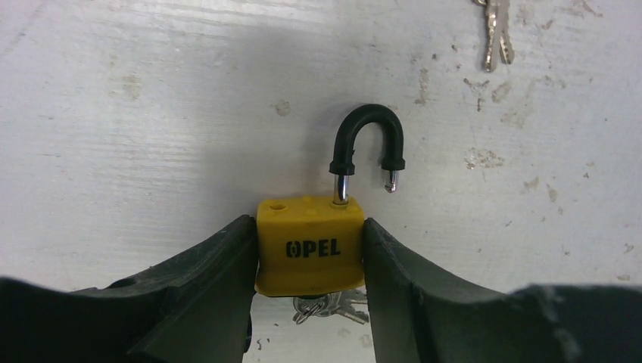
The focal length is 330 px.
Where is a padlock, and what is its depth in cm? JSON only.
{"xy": [310, 226], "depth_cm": 12.9}
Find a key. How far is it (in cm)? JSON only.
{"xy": [500, 45], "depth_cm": 14.1}
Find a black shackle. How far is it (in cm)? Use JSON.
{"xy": [371, 113], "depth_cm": 13.5}
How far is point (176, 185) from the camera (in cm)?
14.2
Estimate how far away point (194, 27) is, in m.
0.121
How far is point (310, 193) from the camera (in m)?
0.154
